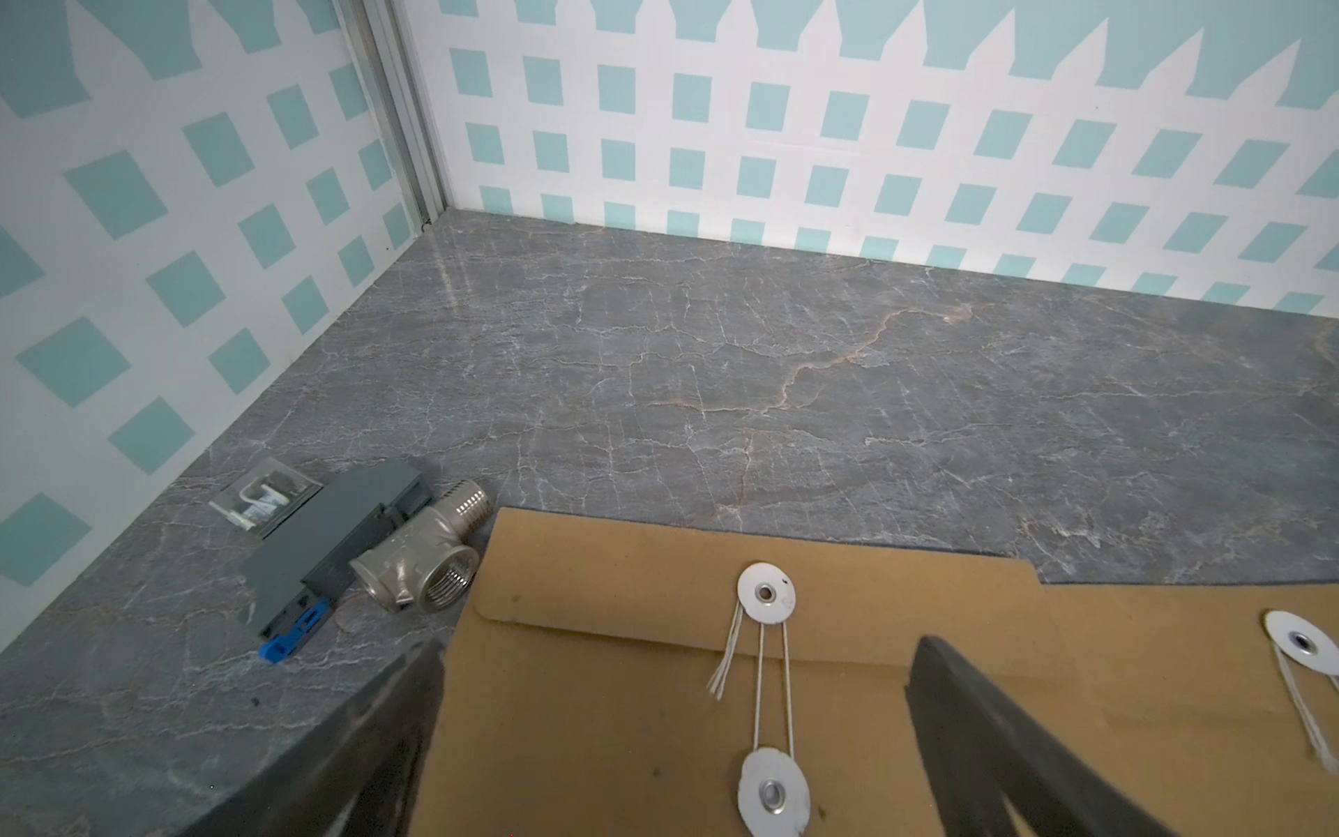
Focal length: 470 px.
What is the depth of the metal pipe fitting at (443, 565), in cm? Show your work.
Real size ≈ 3.4 cm
Edge pixels: (411, 520), (463, 593)
Size in pixels = √((463 - 411)² + (593 - 520)²) = 90 px
Depth = focal length · real size / size in pixels = 470 · 3.4 / 90 = 17.8 cm
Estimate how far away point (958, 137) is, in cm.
35.8
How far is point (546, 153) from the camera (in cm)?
40.5
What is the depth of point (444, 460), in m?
0.234
